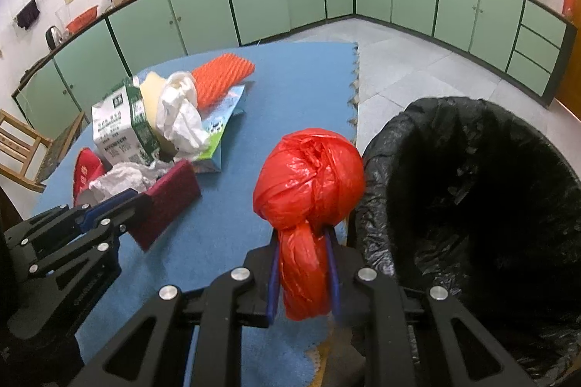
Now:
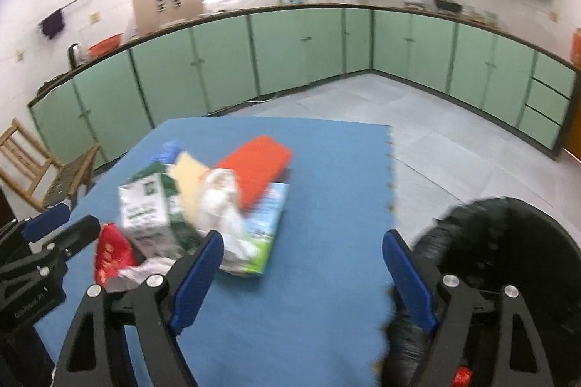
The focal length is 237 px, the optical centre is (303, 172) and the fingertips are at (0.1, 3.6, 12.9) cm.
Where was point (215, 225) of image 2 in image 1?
[171, 119]
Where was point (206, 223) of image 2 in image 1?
[162, 117]
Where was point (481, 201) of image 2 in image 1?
[451, 98]
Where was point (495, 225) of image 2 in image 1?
[468, 124]
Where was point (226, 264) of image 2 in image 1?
[183, 156]
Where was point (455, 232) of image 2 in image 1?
[419, 119]
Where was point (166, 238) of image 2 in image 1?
[131, 142]
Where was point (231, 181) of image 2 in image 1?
[188, 81]
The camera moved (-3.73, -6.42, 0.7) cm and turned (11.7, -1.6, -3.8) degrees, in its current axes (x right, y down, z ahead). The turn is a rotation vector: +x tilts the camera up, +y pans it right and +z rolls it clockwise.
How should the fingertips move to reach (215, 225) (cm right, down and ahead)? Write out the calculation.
In image 1: (171, 119)
Lens distortion: too large to triangulate
Depth by eye ≈ 18.6 cm
Right of the camera ≈ -7.4 cm
Down from the camera ≈ 4.4 cm
From the fingertips = (right, down, depth) - fingertips = (-7.4, 4.4, 18.6) - (0.1, 3.6, 12.9) = (-7.5, 0.8, 5.7) cm
Would the fingertips close on that exact spot? no
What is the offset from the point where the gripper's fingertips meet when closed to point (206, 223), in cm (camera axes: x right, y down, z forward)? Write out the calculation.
In image 1: (162, 117)
Lens distortion: too large to triangulate
Depth by eye ≈ 18.6 cm
Right of the camera ≈ -8.2 cm
Down from the camera ≈ 4.3 cm
From the fingertips = (right, down, depth) - fingertips = (-8.2, 4.3, 18.6) - (0.1, 3.6, 12.9) = (-8.3, 0.7, 5.7) cm
Would the fingertips close on that exact spot? no
